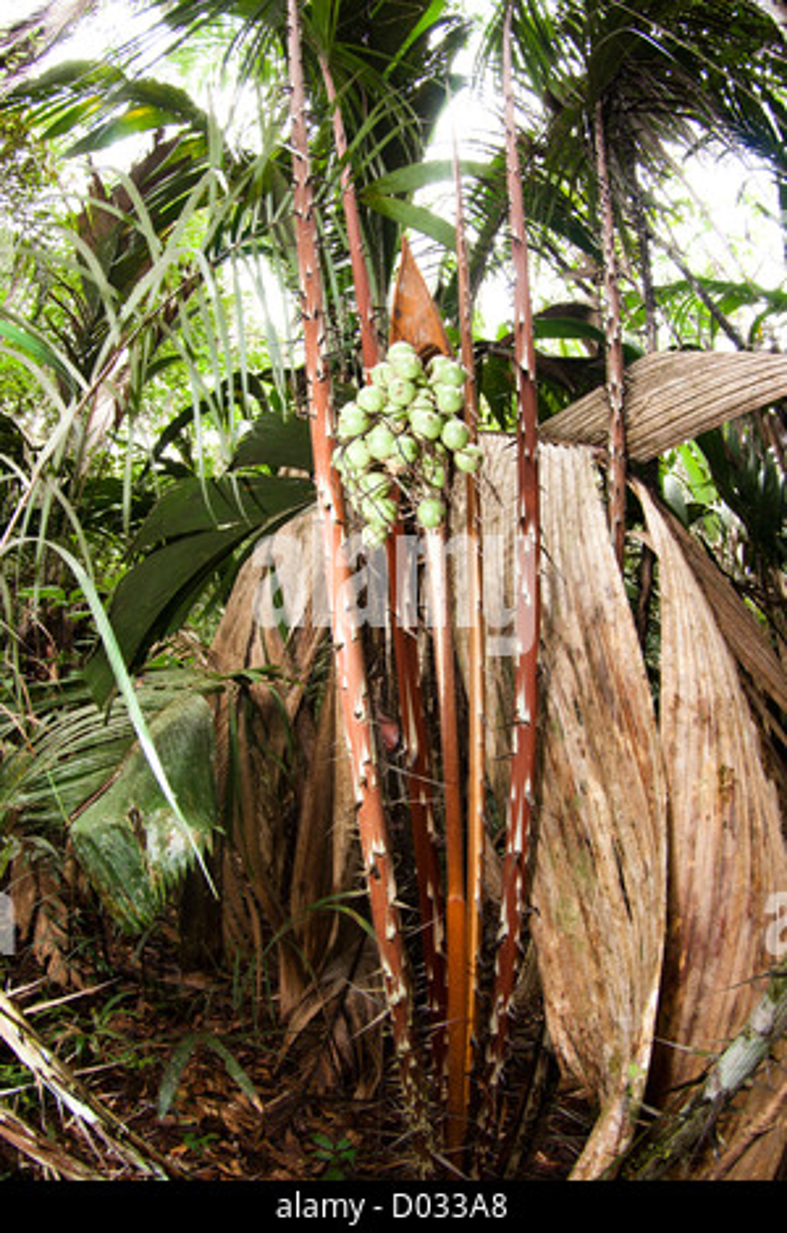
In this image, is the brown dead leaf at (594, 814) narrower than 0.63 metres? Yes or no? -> yes
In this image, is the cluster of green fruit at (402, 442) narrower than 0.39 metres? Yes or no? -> yes
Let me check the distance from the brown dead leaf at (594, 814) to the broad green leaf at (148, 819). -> 0.93 metres
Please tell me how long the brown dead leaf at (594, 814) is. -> 1.51 metres
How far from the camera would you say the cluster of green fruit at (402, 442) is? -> 2.38 metres
